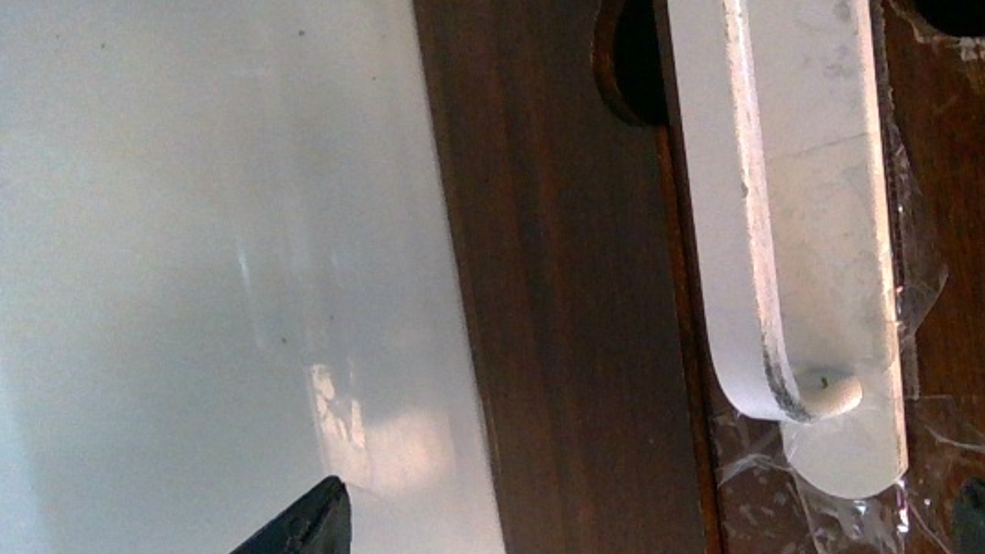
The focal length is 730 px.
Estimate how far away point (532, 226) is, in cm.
22.8
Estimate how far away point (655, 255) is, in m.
0.185
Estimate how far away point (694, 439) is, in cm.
19.0
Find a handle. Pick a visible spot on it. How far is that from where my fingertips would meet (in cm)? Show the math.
Where the fingertips would meet: at (644, 503), depth ≈ 10.0 cm
Handle: at (780, 120), depth ≈ 14.1 cm
Forward = object depth - fingertip depth = 14.1 - 10.0 = 4.1 cm
Right of the fingertips ≈ 3.0 cm
Down from the fingertips ≈ -6.5 cm
Straight-line distance = √(forward² + right² + down²) = √(4.1² + 3.0² + (-6.5)²) = 8.2 cm
